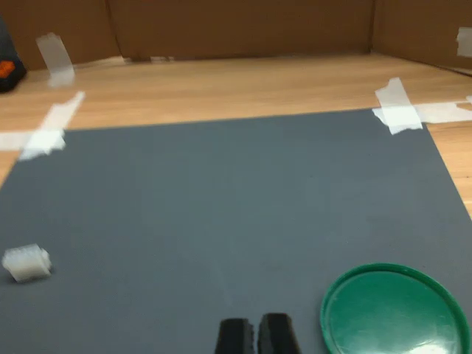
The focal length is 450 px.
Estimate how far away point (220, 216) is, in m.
0.371
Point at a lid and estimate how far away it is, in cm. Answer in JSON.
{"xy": [391, 310], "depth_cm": 29.3}
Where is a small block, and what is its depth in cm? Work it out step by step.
Location: (27, 262)
Edge pixels: (23, 246), (30, 280)
Size in pixels = sqrt((30 - 23)^2 + (280 - 246)^2) = 35 px
Actual size ≈ 2.7 cm
Distance from the camera = focal length * actual size / size in pixels = 450 * 2.7 / 35 = 34.7 cm
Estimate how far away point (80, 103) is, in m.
0.527
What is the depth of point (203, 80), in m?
0.542
